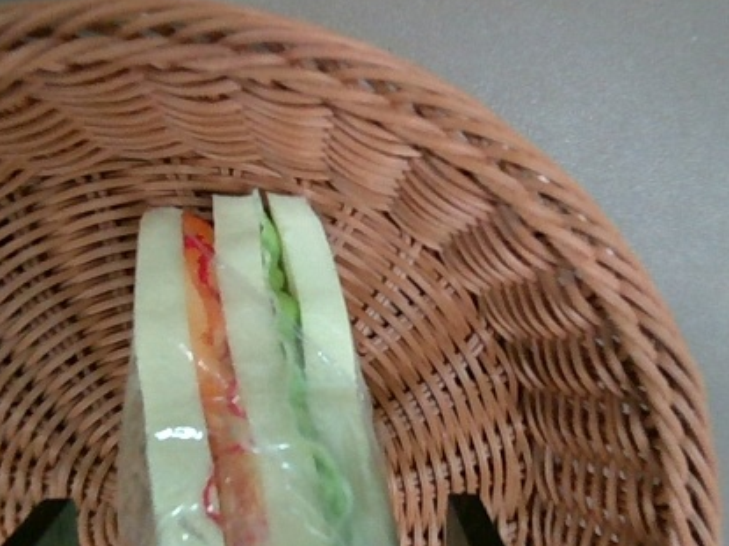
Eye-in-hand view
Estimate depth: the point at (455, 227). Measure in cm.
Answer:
18.5
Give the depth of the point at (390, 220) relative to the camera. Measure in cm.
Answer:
19.9
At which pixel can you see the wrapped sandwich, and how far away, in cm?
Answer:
(252, 445), 14.0 cm
